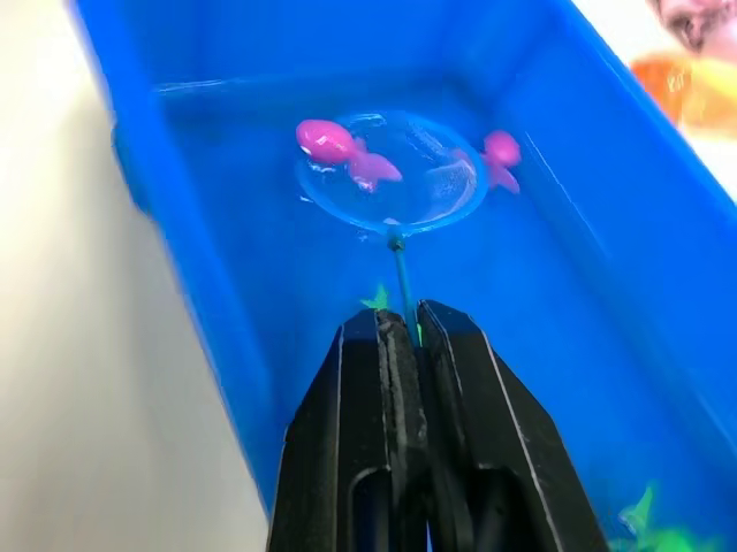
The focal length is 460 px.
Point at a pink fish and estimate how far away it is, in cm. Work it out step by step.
Position in the image: (325, 143)
Edges: (299, 124), (385, 180)
Apparent size = sqrt((385 - 299)^2 + (180 - 124)^2) = 103 px
Actual size: about 4.2 cm
Distance from the camera = focal length * actual size / apparent size = 460 * 4.2 / 103 = 18.8 cm
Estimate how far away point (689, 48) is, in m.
0.43
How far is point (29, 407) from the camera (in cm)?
14.3
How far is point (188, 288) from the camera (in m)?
0.10
